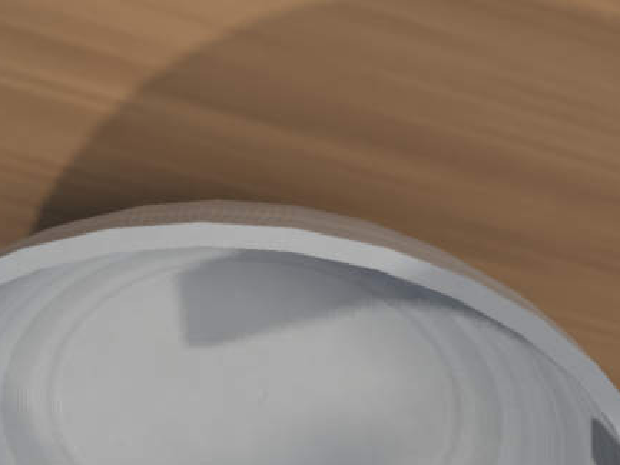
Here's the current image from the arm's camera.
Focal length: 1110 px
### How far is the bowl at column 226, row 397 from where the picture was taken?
16.4 cm

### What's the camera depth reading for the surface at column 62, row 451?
17.1 cm

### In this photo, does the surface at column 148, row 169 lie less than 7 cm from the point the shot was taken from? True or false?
false

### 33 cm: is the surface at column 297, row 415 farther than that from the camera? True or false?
false

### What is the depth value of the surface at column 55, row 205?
14.9 cm

